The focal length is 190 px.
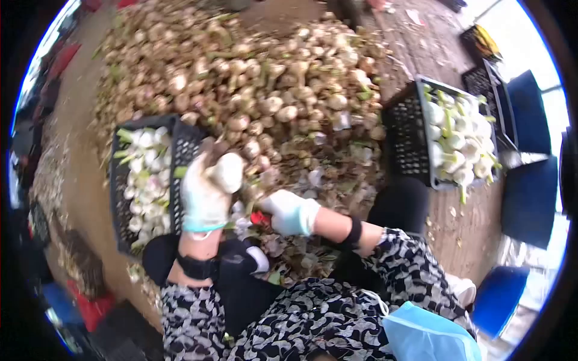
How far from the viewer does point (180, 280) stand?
20.5cm

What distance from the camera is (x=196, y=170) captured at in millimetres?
242

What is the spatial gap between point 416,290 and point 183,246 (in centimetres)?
33.7

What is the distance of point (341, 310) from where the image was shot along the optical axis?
8.30 inches

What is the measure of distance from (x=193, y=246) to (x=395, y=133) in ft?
2.02

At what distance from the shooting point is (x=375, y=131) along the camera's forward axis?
1.838 feet

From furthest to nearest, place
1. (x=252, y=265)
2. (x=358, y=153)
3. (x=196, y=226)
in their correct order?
1. (x=358, y=153)
2. (x=252, y=265)
3. (x=196, y=226)

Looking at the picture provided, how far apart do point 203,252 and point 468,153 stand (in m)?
0.62

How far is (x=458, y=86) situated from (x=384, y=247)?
3.148 ft

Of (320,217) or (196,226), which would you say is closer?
(196,226)

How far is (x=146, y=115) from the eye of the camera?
0.41 meters

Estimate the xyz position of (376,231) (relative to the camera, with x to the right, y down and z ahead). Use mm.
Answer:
(140, 97, 274)

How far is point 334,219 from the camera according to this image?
0.910 ft

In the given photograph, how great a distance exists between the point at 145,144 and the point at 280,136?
0.45 metres

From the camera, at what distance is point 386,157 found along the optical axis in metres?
0.61

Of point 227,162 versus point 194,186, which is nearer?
point 194,186

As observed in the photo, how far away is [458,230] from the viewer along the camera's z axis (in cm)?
55.3

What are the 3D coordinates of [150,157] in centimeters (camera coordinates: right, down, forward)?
(-42.8, -4.8, 43.8)

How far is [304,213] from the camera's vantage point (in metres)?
0.27

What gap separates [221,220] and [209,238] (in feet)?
0.11

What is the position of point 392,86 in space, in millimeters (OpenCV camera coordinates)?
(388, -338, 583)

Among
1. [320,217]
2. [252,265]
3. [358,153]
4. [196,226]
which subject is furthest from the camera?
[358,153]
